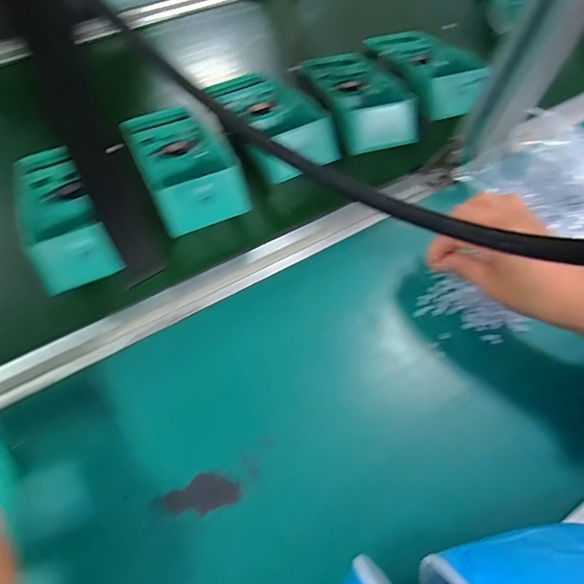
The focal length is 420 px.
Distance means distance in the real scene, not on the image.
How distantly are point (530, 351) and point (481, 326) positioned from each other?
0.158 ft

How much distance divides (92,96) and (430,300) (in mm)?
645

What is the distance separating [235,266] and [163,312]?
82mm

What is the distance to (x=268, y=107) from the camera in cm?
48.9

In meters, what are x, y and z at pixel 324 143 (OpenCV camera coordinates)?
(0.035, -0.162, 0.455)

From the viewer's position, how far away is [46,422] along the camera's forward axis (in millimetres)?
326

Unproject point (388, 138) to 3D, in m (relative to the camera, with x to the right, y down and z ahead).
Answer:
(0.110, -0.175, 0.473)

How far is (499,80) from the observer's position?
1.279 feet

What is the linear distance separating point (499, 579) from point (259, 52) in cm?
76.7

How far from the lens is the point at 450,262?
35.9cm

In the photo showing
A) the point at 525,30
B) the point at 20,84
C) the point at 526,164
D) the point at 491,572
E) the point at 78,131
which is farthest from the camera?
the point at 78,131

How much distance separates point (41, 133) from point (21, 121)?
0.03 metres

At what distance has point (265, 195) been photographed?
0.46 m

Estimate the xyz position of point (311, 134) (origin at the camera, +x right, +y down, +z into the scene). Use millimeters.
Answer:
(21, -172, 454)

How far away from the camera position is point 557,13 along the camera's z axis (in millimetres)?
335

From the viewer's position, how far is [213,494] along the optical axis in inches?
12.53

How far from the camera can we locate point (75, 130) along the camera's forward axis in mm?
723

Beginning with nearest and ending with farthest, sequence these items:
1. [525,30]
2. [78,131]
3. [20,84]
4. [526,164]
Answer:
[525,30], [526,164], [20,84], [78,131]

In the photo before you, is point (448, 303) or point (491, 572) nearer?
point (491, 572)

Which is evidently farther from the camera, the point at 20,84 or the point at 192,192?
the point at 20,84

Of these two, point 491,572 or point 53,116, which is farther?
point 53,116

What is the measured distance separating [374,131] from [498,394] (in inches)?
11.93

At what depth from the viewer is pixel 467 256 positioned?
347mm
